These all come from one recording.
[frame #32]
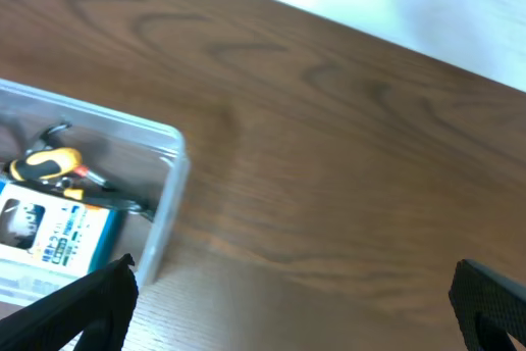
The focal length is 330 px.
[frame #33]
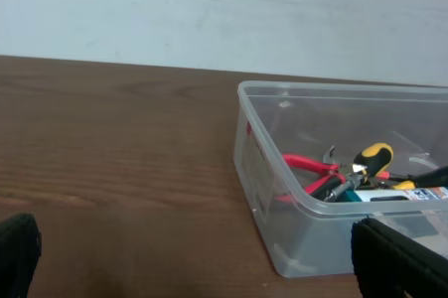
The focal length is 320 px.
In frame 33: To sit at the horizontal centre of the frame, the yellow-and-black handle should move left.
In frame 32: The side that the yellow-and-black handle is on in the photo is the left.
